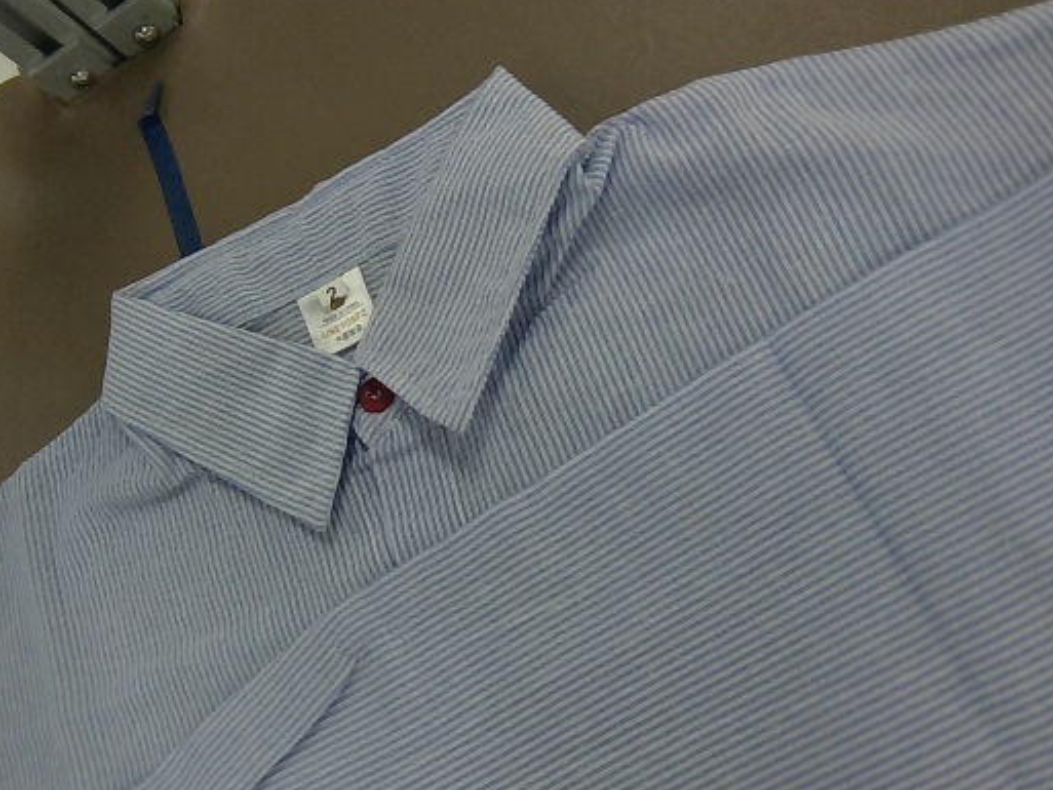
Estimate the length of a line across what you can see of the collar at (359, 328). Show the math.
Physical size ~ 15.0 cm
Edge pixels: (165, 442), (544, 221)
Size in the image = sqrt((544 - 165)**2 + (442 - 221)**2) = 439 px
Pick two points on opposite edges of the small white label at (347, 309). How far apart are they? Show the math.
Physical size ~ 2.5 cm
Edge pixels: (308, 329), (370, 298)
Size in the image = sqrt((370 - 308)**2 + (329 - 298)**2) = 69 px
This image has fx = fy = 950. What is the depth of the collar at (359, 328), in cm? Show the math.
Distance from the camera = focal length * physical size / size in the image = 950 * 15.0 / 439 = 32.5 cm
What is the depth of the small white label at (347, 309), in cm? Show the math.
Distance from the camera = focal length * physical size / size in the image = 950 * 2.5 / 69 = 34.4 cm
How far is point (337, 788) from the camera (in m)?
0.28
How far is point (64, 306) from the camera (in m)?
0.38
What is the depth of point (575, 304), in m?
0.29
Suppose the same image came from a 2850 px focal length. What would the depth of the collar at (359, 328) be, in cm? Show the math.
Distance from the camera = focal length * physical size / size in the image = 2850 * 15.0 / 439 = 97.4 cm
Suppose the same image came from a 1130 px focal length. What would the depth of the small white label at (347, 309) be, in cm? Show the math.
Distance from the camera = focal length * physical size / size in the image = 1130 * 2.5 / 69 = 40.9 cm
